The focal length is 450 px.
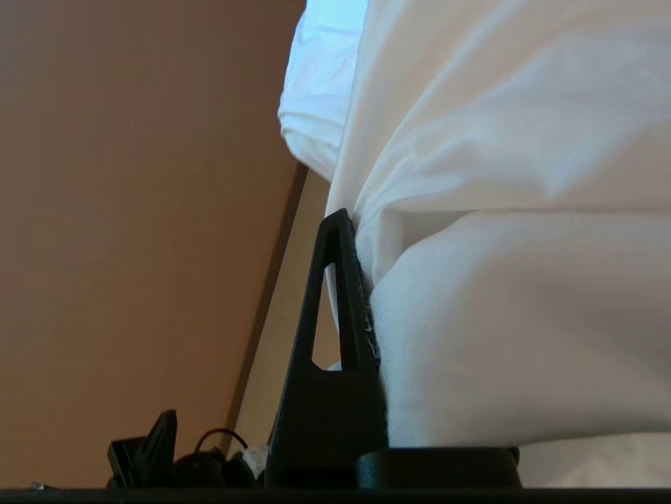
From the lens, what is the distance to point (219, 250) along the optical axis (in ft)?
4.982

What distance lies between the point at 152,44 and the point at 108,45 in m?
0.108

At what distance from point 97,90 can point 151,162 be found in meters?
0.228

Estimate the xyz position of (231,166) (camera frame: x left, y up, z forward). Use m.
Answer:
(0.330, 0.270, 1.430)

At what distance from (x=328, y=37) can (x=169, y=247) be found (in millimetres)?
1082

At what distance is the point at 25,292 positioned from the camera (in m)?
1.267

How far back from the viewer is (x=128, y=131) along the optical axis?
1253 mm

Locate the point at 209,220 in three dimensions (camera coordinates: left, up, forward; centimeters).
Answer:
(40.7, 10.2, 146.2)

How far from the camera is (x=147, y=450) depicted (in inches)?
17.63

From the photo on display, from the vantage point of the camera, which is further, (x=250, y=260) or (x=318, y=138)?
(x=250, y=260)

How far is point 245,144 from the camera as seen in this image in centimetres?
142.8

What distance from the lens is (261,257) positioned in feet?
5.303

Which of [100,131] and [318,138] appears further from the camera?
[100,131]

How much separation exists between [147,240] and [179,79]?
483mm

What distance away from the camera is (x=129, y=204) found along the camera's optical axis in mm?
1322

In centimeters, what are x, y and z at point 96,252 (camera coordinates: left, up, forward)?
(70.2, -0.1, 132.4)

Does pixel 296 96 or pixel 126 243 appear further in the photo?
pixel 126 243

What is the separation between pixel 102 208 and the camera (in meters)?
1.290

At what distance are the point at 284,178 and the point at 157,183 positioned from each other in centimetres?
41.1

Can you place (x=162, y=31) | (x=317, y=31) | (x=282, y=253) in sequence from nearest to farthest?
(x=317, y=31) → (x=162, y=31) → (x=282, y=253)

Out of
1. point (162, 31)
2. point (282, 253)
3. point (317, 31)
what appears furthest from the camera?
point (282, 253)

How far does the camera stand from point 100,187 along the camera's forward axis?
49.93 inches

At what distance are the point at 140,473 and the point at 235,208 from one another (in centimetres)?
112.2
